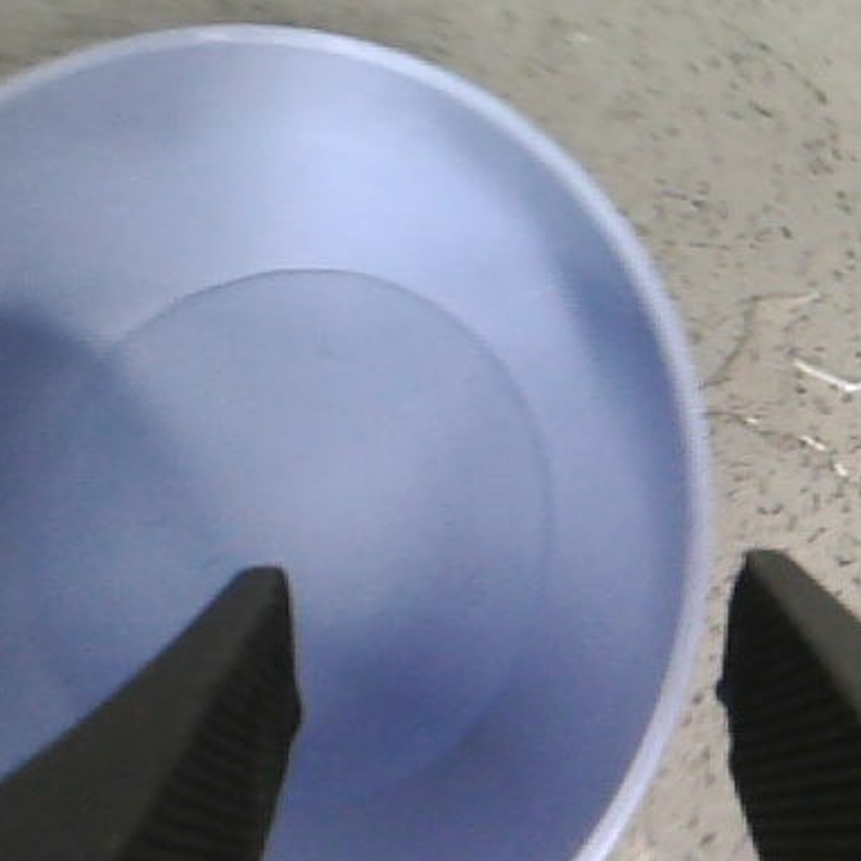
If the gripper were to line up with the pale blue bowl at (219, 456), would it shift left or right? Left
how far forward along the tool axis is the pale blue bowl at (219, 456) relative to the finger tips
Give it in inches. 4.1 inches
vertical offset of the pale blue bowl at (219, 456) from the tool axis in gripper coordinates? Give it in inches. Down: 1.2 inches
